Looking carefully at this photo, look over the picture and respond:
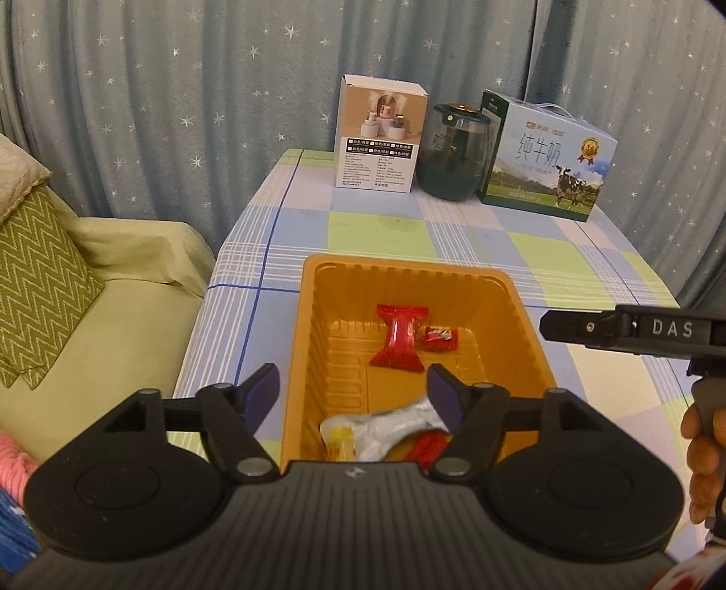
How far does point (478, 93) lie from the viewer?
595 millimetres

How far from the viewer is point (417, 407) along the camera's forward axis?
26.3cm

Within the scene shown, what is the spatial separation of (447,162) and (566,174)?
257 mm

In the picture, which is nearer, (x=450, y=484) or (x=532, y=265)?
(x=450, y=484)

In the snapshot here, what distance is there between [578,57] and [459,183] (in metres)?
0.473

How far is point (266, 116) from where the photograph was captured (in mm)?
698

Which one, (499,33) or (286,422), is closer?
(286,422)

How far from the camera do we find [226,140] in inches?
29.00

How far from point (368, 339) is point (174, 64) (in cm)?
73.0

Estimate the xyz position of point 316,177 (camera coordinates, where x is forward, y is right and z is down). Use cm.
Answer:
(59.4, -6.9, -20.1)

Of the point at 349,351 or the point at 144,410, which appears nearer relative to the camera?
the point at 144,410

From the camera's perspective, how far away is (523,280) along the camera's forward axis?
438mm

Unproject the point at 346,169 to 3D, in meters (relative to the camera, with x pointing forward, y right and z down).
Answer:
(0.550, -0.013, -0.200)

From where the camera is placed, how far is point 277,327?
34.0cm

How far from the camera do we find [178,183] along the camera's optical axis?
81.7 cm

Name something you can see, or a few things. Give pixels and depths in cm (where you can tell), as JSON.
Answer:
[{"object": "white product box", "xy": [379, 141], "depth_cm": 51.9}, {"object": "silver-white packet", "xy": [386, 427], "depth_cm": 23.9}, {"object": "green zigzag cushion", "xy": [36, 282]}, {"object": "orange plastic tray", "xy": [515, 313], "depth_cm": 30.1}, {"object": "long red snack packet", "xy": [399, 338], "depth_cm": 30.8}, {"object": "milk carton box", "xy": [545, 159], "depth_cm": 52.8}]

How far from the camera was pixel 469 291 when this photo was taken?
1.115 ft

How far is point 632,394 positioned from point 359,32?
0.798 meters
